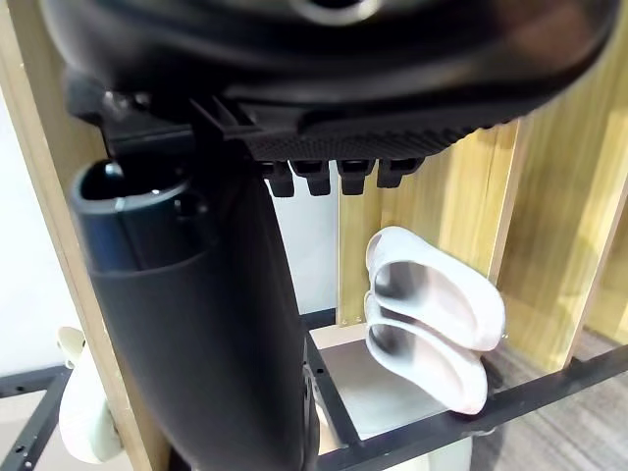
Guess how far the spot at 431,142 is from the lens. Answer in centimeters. ~6.6 cm
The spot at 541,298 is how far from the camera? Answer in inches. ~17.1 in
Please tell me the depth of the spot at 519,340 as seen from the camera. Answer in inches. ~18.2 in
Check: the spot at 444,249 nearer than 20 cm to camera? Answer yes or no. No
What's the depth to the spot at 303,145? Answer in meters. ~0.063 m
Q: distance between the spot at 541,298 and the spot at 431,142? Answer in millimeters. ~486 mm
